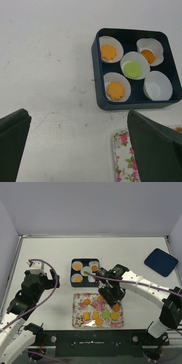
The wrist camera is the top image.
(1) I need the approach-axis distance from the fingertips to the orange round located at (148, 56). Measure in mm.
Solution: 274 millimeters.
(2) Is the green round located at (132, 69) inside 430 millimeters of the manipulator's finger tips? (Y/N)
Solution: Y.
(3) Project the fingertip-to-dark box located at (136, 103) vector onto the approach axis: how long is it? Measure in mm.
Solution: 121 millimeters.
(4) Which way must you shift to be aligned with the dark box located at (136, 103): left or right?
Solution: Right.
(5) Relative to my fingertips, how far to the side is the orange round located at (148, 56)? Measure in mm.
Solution: Right by 179 millimeters.
